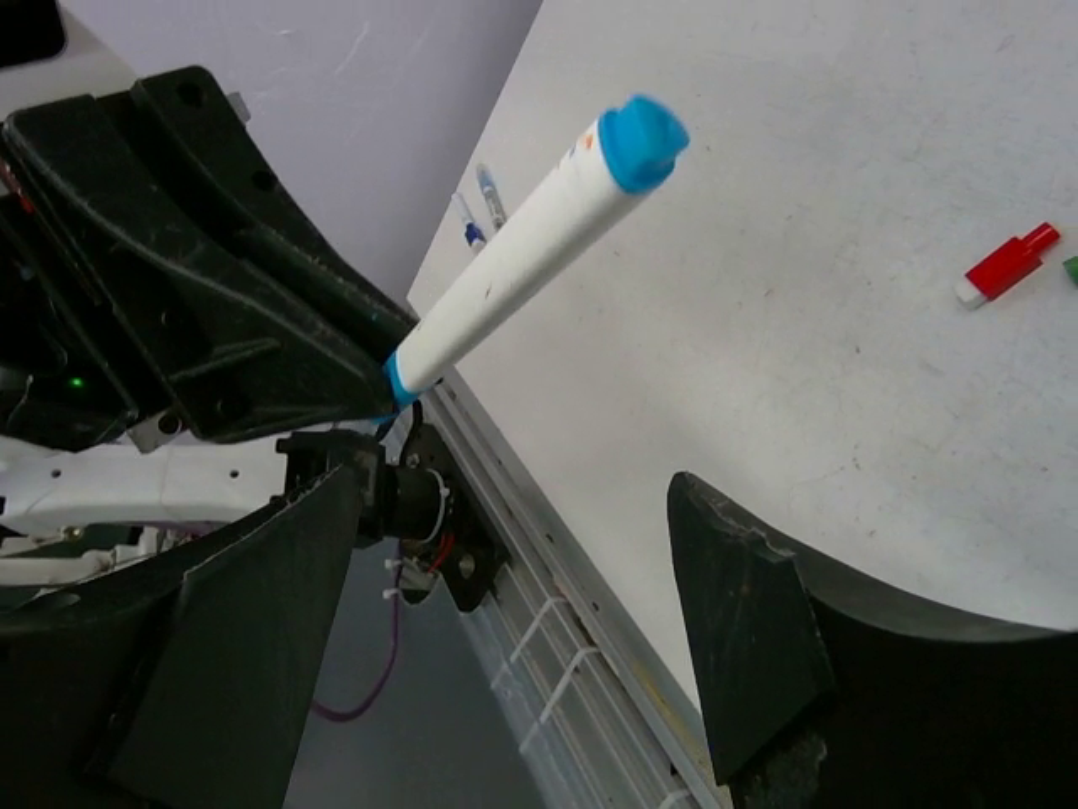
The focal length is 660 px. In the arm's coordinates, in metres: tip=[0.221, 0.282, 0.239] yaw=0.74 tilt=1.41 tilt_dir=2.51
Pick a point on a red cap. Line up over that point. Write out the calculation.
Red cap: pixel (1011, 263)
Spot straight below the gripper: (932, 590)
Error right in the image ≈ 0.067 m
Error up in the image ≈ 0.122 m
Image right, in the arm's axes = (cos(yaw), sin(yaw)) = (cos(0.74), sin(0.74)) = (0.738, 0.674)
Image up, in the arm's axes = (-sin(yaw), cos(yaw)) = (-0.674, 0.738)
Move = error right · image right + error up · image up = 0.067 · (0.738, 0.674) + 0.122 · (-0.674, 0.738) = (-0.033, 0.135) m
Target = tip + move = (0.221, 0.282) + (-0.033, 0.135) = (0.188, 0.417) m
Distance to move = √((-0.033)² + 0.135²) = 0.139 m
Already lined up (within 0.02 m)? 0.139 ≥ 0.02, so no
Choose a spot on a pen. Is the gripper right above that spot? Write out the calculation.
Pen: pixel (524, 272)
Spot straight below the gripper: (932, 590)
Error right in the image ≈ 0.042 m (as if seen from straight overhead; perspective puts the point's pixel left of the landing spot)
Error up in the image ≈ 0.021 m
Image right, in the arm's axes = (cos(yaw), sin(yaw)) = (cos(0.74), sin(0.74)) = (0.738, 0.674)
Image up, in the arm's axes = (-sin(yaw), cos(yaw)) = (-0.674, 0.738)
Move = error right · image right + error up · image up = 0.042 · (0.738, 0.674) + 0.021 · (-0.674, 0.738) = (0.017, 0.044) m
Target = tip + move = (0.221, 0.282) + (0.017, 0.044) = (0.238, 0.326) m
Distance to move = √(0.017² + 0.044²) = 0.047 m
Lined up (within 0.02 m)? 0.047 ≥ 0.02, so no
